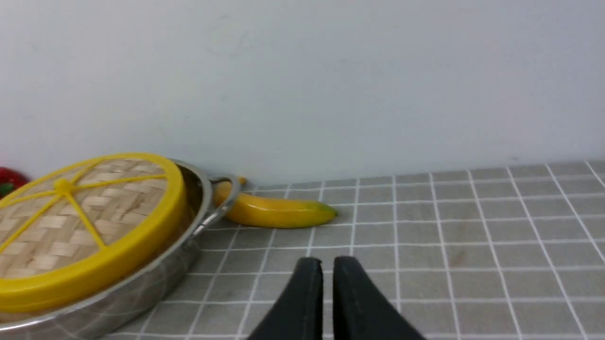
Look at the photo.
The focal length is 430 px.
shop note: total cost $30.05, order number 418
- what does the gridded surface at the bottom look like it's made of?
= grey tiles with pale grout
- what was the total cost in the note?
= $30.05
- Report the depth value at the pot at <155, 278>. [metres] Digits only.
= 0.398
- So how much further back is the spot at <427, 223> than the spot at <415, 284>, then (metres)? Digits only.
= 0.077
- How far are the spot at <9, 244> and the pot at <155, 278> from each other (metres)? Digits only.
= 0.150
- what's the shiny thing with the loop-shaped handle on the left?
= a metal pan or pot
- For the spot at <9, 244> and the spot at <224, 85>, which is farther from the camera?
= spot at <224, 85>
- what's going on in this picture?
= a dark gripper reaches over a grey tiled counter with a metal pan holding a yellow-rimmed woven piece, and a long yellow-green item lies behind it against a plain pale wall.
